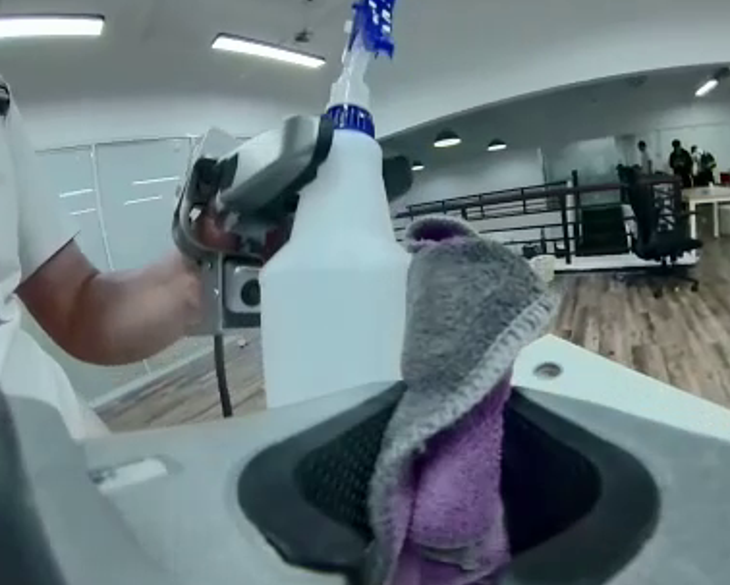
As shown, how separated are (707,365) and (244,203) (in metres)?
2.068

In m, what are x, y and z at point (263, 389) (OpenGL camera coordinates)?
(-0.797, -0.745, -2.335)

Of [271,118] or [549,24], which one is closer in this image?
[549,24]

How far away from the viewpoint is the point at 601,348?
4.920 ft

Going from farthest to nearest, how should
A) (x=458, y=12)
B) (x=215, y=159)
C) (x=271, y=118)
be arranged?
(x=271, y=118) → (x=458, y=12) → (x=215, y=159)

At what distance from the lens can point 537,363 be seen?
1.817 feet

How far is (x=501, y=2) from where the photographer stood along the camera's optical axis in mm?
1976

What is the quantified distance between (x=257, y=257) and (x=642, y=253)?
2.870 m

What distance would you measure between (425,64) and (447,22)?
58.8 centimetres

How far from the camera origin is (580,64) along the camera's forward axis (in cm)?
180.3

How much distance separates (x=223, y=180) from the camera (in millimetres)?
157

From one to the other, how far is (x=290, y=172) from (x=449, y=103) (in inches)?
144.66

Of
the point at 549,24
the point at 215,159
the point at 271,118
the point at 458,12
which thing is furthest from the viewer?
the point at 271,118

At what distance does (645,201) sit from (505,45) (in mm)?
2281

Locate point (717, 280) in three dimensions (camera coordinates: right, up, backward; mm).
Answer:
(3022, -61, -1382)

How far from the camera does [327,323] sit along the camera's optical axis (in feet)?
0.362

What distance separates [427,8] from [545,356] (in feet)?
13.282

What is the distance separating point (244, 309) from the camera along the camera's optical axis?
19.4 cm

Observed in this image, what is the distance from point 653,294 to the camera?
1730 mm

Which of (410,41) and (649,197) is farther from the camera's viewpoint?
(410,41)

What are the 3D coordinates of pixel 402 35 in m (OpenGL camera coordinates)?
(0.263, 3.242, -2.881)

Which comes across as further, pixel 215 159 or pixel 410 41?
pixel 410 41

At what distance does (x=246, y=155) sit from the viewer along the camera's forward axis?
13.7 centimetres
